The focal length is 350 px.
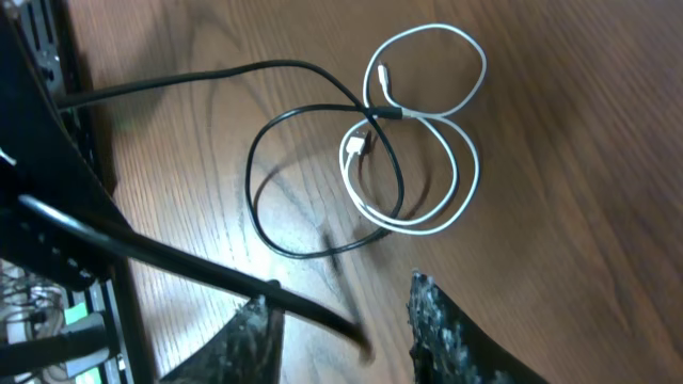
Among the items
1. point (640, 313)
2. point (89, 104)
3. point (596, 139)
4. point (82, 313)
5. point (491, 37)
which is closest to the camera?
point (640, 313)

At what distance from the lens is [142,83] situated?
1.321 feet

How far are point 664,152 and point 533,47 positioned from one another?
0.434ft

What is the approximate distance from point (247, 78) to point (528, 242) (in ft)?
1.024

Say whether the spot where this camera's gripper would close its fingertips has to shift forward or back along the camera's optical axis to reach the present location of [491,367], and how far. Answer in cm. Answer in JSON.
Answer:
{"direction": "back", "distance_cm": 3.7}

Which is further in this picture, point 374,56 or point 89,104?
point 89,104

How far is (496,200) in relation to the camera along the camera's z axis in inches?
11.33

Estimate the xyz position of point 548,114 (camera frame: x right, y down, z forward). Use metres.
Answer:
(0.178, -0.065, 0.292)

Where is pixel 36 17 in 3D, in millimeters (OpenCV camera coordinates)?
(-381, -219, 434)

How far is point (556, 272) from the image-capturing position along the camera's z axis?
26.7cm

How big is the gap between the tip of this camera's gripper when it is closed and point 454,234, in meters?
0.218

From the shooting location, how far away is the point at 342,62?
1.139ft

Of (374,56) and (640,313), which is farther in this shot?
(374,56)

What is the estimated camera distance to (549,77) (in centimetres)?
29.8

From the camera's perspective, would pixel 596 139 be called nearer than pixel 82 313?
Yes

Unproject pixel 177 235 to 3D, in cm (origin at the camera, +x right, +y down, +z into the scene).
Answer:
(-16.3, 4.5, 35.0)

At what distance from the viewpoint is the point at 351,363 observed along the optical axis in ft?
0.944

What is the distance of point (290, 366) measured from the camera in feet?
0.979

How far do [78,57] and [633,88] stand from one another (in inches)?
23.56

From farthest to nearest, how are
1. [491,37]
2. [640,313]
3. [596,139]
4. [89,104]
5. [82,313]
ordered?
[89,104] → [82,313] → [491,37] → [596,139] → [640,313]

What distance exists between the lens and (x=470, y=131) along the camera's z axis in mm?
304

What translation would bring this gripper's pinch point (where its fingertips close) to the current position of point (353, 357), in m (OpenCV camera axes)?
(0.013, 0.105, 0.193)

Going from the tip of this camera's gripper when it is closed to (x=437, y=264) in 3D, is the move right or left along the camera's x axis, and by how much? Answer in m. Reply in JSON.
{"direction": "right", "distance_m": 0.082}

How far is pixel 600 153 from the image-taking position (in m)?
0.277

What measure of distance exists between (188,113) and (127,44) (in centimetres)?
14.0

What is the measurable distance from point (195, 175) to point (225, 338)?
1.062 ft

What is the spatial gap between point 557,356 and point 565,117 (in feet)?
0.623
